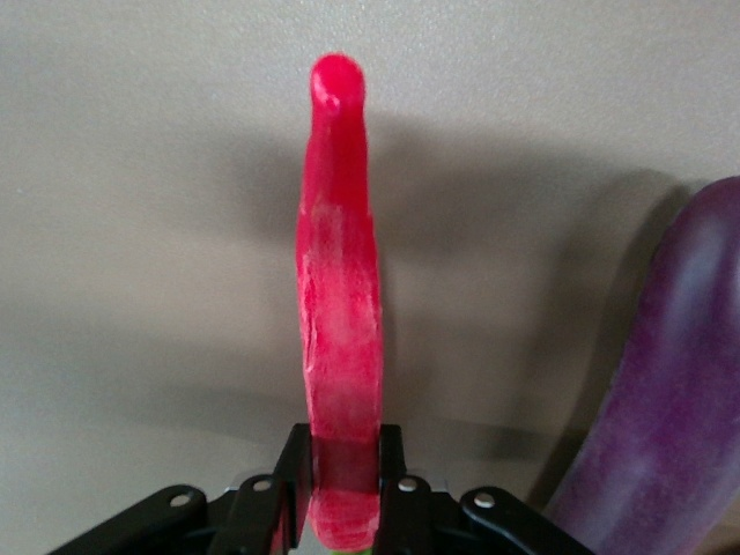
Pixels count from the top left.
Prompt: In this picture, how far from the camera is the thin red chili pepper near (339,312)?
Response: roughly 12.3 cm

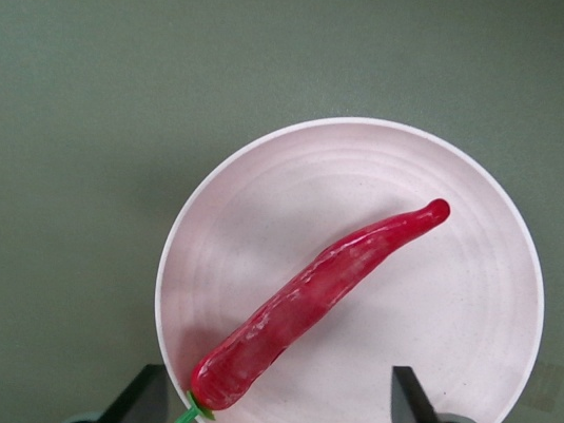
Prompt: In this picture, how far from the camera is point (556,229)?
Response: roughly 21.4 cm

